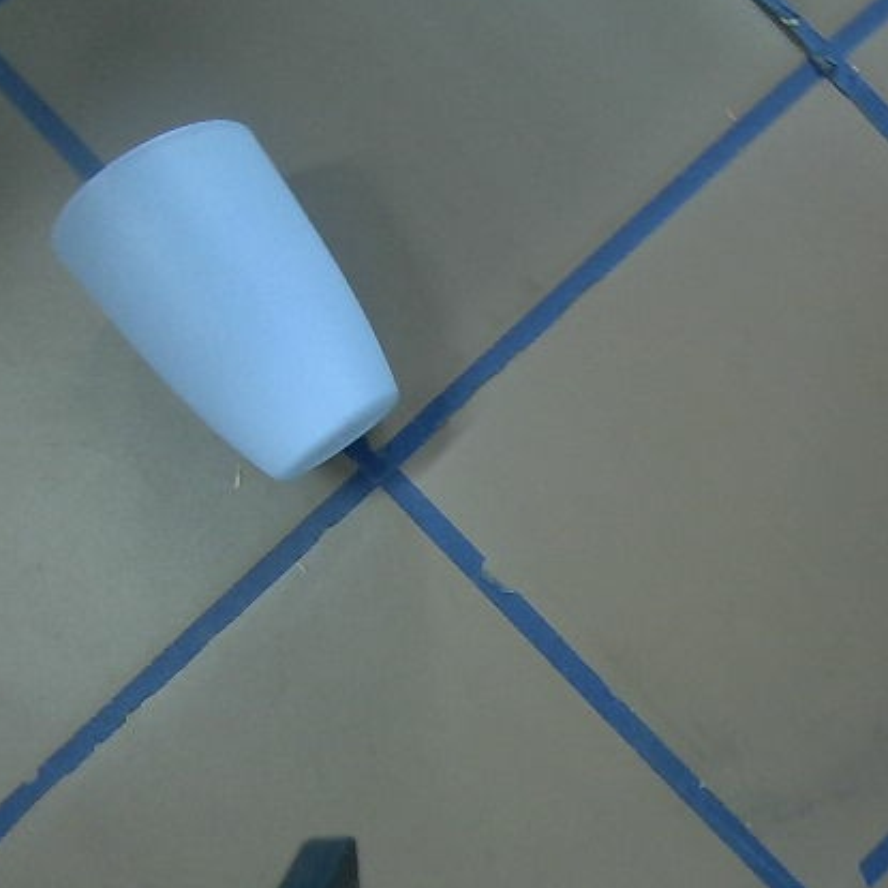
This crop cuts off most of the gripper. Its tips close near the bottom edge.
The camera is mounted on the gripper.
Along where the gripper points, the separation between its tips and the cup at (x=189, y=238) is 0.168 m.
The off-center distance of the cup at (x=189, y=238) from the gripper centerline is 0.140 m left.
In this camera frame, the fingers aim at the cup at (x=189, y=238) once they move up.
